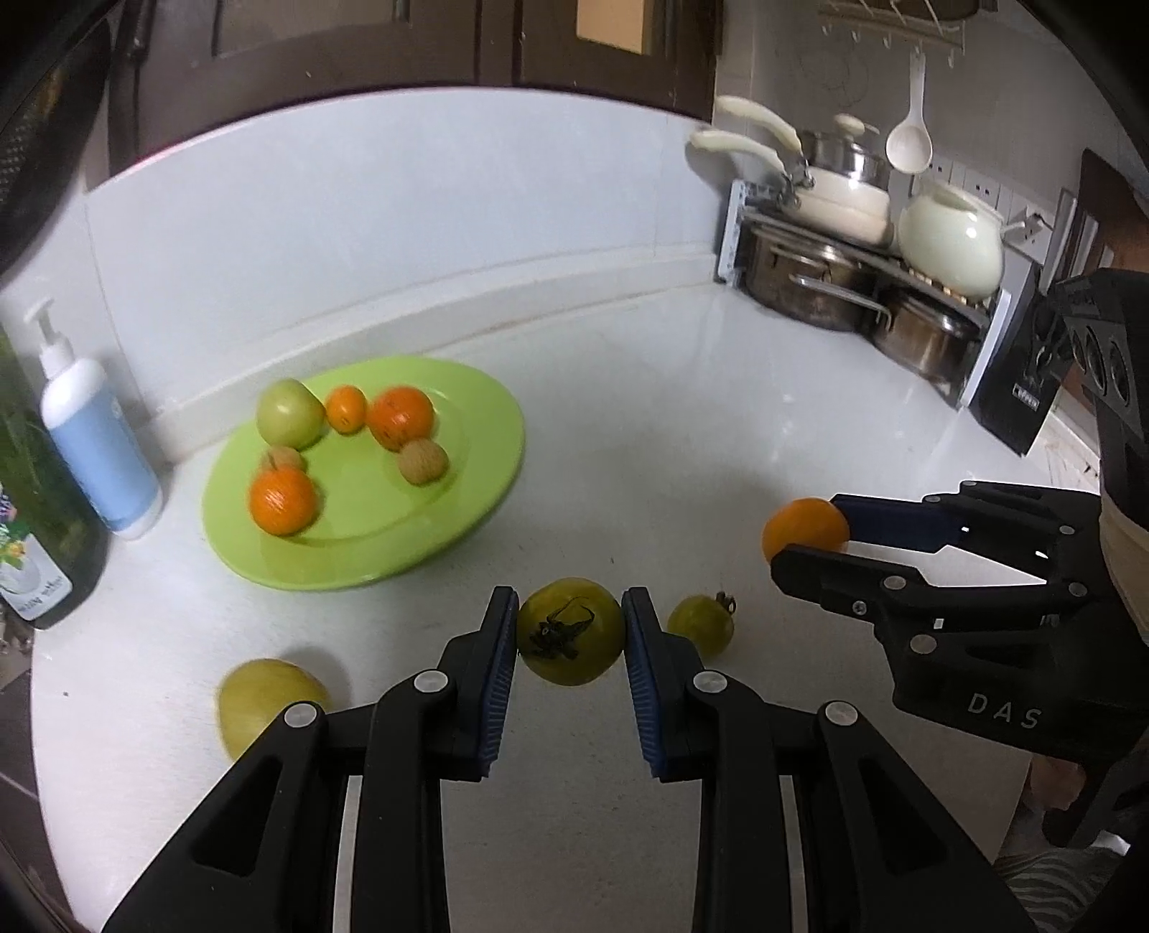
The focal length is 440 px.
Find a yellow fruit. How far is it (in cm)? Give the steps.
Pixel: (572, 629)
Edge pixels: (525, 661), (617, 602)
Apparent size = sqrt((617 - 525)^2 + (661 - 602)^2) = 109 px
Real size ≈ 2.7 cm
Depth = focal length * real size / apparent size = 440 * 2.7 / 109 = 10.9 cm
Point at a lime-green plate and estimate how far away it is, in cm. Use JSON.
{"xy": [377, 526], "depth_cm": 22.5}
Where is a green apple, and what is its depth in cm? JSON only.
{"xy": [289, 416], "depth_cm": 24.3}
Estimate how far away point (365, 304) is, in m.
0.332
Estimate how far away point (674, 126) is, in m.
0.393
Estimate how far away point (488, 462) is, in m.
0.251
